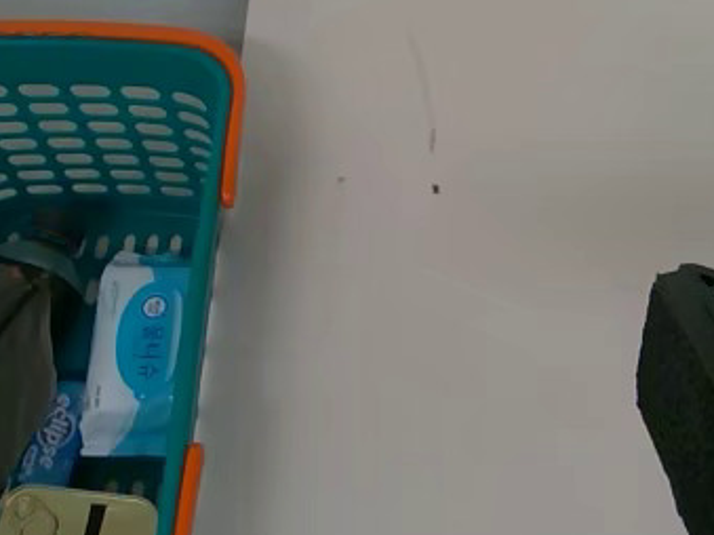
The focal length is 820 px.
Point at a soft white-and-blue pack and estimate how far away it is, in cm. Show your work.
Pixel: (137, 329)
Opposite edges: (121, 456), (147, 255)
Span in the image = sqrt((147 - 121)**2 + (456 - 255)**2) = 203 px
Real span ~ 13.8 cm
Distance from the camera = focal length * real span / span in the image = 820 * 13.8 / 203 = 55.7 cm
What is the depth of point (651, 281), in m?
0.478
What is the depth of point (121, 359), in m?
0.541
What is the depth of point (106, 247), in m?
0.623
